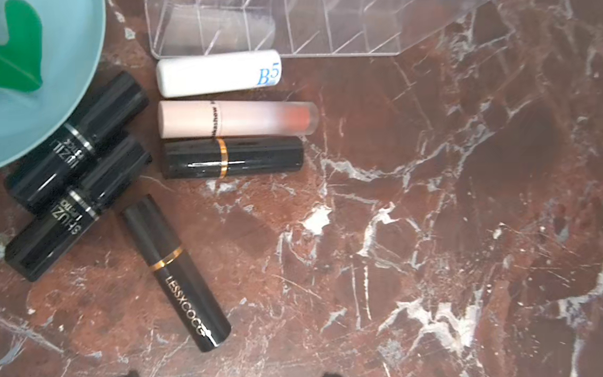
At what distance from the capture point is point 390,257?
257 mm

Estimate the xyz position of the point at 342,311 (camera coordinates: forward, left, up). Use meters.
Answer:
(0.234, -0.023, -0.072)

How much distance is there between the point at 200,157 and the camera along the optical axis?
17.9 cm

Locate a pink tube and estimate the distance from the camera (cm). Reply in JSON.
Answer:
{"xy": [237, 118], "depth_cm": 19.1}

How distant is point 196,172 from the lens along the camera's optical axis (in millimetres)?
179

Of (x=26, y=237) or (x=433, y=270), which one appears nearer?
(x=26, y=237)

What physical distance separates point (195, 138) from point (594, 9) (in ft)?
1.37

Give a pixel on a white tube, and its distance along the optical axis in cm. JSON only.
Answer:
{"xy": [218, 72], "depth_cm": 18.8}

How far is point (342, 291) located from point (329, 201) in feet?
0.17

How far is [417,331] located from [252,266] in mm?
128

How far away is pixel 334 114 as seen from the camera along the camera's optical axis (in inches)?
9.67

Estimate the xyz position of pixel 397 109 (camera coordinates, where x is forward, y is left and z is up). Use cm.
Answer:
(27.3, -6.4, 5.2)

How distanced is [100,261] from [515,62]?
0.35 metres

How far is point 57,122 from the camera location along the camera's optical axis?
14.3 cm

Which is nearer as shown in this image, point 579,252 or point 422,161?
point 422,161

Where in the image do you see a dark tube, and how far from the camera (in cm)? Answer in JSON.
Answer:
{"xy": [177, 273], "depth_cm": 16.6}

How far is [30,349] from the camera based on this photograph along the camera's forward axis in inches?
5.72

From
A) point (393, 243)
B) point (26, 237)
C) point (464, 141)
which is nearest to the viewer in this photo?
point (26, 237)

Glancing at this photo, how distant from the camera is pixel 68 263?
0.516 feet

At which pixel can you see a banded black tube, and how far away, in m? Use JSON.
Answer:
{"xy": [233, 157], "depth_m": 0.186}

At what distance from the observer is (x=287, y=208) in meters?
0.22
